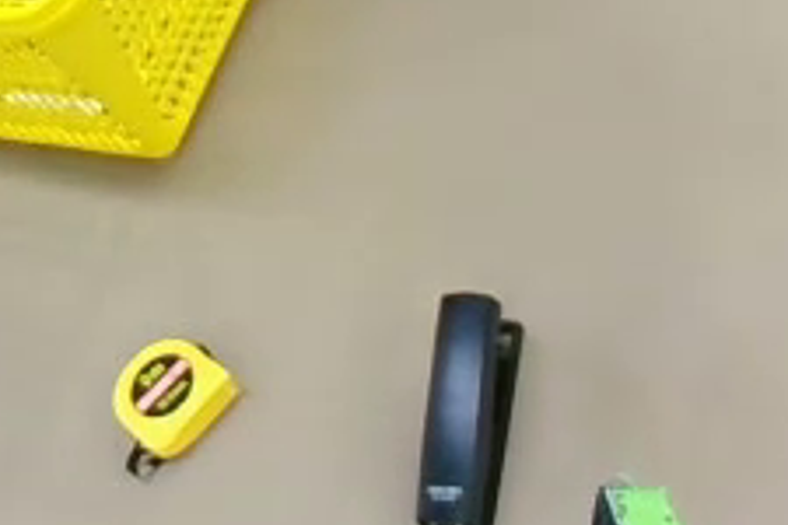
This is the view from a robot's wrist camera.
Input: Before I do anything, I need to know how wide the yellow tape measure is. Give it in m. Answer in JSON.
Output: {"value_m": 0.062}
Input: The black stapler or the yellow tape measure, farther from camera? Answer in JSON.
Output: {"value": "yellow tape measure"}
